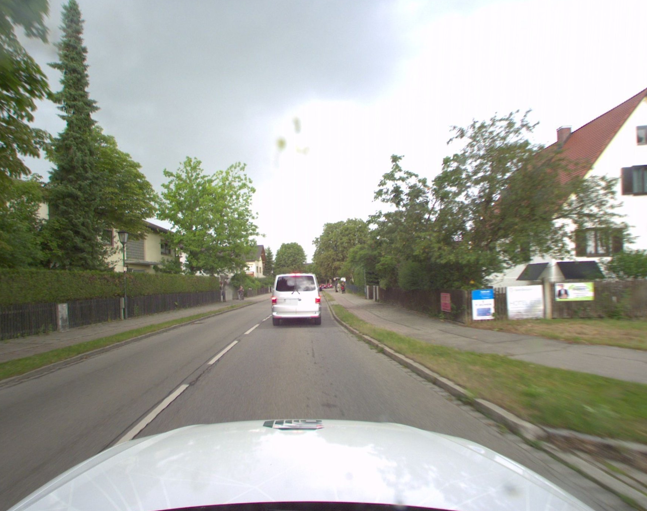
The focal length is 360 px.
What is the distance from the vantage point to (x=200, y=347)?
874 centimetres

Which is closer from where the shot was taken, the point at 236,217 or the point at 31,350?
the point at 31,350

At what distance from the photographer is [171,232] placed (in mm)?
31179

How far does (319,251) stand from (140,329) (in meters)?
56.0

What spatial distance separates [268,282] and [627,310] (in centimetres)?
5518

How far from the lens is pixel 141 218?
18088mm

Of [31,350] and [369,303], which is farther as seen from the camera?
[369,303]

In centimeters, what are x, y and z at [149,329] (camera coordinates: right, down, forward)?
(-625, 260, 1206)

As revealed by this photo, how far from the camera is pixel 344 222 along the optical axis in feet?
211

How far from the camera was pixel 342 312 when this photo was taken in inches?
664

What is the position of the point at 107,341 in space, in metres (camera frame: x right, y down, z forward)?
(-6.36, 2.47, 9.76)

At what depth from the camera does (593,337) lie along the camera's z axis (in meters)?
8.07

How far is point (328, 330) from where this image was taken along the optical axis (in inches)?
464

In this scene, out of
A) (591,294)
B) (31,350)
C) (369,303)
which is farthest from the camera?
(369,303)

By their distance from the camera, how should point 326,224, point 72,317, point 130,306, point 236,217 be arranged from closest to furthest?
point 72,317 → point 130,306 → point 236,217 → point 326,224

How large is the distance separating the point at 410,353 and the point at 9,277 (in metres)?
11.6

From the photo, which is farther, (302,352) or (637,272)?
(637,272)

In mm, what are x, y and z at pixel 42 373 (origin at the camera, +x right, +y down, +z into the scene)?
(-5663, 2333, 6511)

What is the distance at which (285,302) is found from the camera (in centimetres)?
1268

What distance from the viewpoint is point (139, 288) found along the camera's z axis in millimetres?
17389

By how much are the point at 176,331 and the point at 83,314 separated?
432 cm

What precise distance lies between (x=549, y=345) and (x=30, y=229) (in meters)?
18.4

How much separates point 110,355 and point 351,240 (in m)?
55.4
